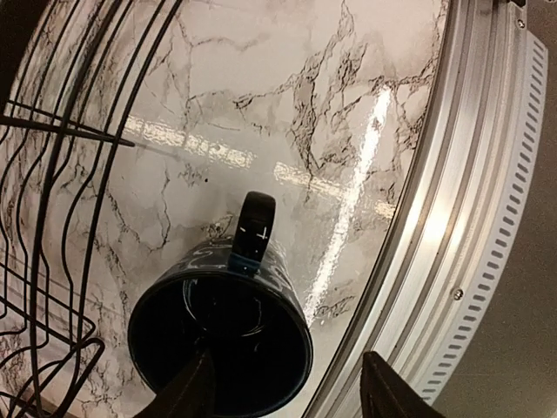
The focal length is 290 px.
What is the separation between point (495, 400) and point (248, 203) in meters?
0.394

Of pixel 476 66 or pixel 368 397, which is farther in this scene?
pixel 476 66

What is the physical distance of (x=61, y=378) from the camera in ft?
0.688

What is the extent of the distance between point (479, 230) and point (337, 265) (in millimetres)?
132

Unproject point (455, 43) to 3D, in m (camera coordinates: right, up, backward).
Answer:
(0.144, 0.143, -0.189)

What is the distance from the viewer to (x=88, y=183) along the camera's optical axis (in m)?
0.187

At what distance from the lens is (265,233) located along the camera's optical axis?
4.76 inches

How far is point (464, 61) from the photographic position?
19.2cm

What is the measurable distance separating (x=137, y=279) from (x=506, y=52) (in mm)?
378

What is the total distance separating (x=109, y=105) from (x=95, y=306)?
160 millimetres

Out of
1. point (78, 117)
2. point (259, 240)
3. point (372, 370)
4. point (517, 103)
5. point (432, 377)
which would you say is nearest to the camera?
point (372, 370)

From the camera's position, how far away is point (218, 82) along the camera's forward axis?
18.4 centimetres

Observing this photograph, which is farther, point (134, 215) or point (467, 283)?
point (467, 283)

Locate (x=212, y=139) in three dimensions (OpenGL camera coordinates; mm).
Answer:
(-48, 50, -189)

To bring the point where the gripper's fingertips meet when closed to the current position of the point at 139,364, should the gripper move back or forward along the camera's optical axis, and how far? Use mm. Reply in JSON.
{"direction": "forward", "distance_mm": 28}

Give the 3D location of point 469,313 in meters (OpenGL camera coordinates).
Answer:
(0.173, -0.091, -0.226)

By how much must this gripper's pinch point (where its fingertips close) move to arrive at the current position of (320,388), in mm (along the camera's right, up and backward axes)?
(31, -100, -133)

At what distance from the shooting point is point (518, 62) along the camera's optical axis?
0.636 ft

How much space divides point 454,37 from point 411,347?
0.271 m

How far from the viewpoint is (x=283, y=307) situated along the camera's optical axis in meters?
0.121

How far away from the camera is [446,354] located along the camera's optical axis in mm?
231

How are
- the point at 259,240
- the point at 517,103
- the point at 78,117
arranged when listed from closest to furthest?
1. the point at 259,240
2. the point at 78,117
3. the point at 517,103

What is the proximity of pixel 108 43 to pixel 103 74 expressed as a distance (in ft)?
0.087

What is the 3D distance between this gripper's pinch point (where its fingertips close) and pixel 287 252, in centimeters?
11.5

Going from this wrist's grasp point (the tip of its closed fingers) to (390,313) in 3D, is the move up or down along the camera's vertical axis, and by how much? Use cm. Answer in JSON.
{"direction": "down", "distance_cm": 2.7}

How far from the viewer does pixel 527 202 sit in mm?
214

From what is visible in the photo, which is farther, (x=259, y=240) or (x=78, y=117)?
(x=78, y=117)
